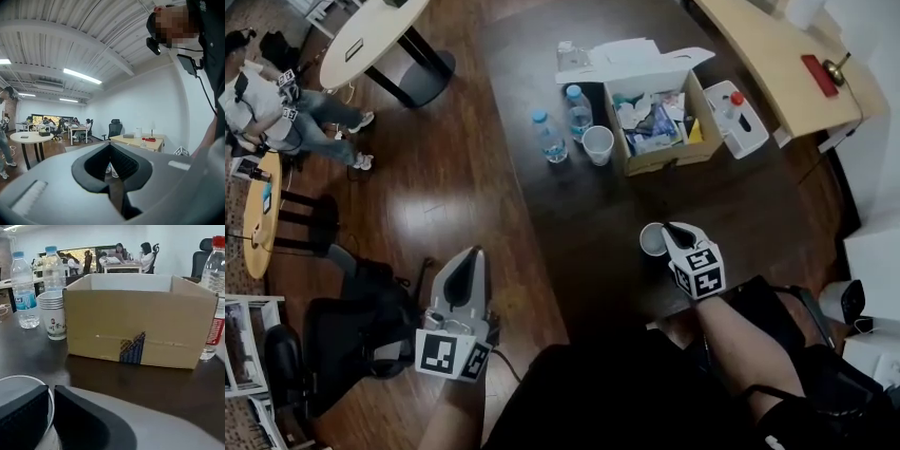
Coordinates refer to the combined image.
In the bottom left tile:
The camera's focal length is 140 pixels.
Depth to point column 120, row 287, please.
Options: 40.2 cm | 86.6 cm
40.2 cm
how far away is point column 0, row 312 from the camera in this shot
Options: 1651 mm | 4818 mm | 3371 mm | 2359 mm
2359 mm
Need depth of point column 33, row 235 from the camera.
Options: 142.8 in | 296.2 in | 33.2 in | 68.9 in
142.8 in
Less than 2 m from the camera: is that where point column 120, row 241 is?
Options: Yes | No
No
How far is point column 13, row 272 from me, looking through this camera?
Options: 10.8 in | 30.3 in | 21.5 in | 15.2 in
10.8 in
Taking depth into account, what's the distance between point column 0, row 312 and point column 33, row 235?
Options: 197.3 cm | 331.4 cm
331.4 cm
